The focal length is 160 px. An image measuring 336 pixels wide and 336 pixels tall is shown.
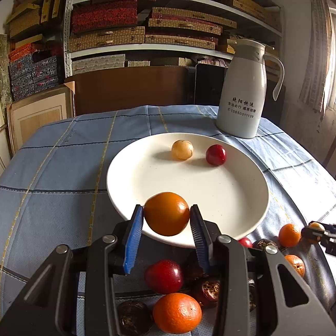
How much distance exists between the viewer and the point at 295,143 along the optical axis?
41.6cm

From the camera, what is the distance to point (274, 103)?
113.4 centimetres

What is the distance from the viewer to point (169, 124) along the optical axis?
0.465m

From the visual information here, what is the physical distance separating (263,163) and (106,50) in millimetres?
1116

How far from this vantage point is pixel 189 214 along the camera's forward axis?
0.386ft

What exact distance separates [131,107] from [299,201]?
3.615 ft

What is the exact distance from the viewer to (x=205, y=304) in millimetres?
111

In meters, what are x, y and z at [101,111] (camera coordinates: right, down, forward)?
(-0.474, -0.407, 1.016)

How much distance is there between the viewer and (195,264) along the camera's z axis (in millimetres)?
130

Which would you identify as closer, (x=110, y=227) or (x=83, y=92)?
(x=110, y=227)

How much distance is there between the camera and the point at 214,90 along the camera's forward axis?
104.1cm

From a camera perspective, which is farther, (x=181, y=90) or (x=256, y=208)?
(x=181, y=90)

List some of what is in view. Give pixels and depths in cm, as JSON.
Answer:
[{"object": "white thermos jug", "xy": [247, 90], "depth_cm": 35.5}, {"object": "orange", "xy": [167, 213], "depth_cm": 11.1}, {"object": "white plate", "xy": [142, 178], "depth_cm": 26.1}]

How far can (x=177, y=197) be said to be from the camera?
0.399ft

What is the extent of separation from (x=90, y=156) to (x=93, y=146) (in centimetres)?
4.8

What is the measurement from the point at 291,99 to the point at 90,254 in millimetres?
1719

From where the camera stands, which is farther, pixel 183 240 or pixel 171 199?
pixel 183 240

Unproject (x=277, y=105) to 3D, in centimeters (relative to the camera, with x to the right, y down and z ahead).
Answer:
(102.8, -58.8, 114.6)
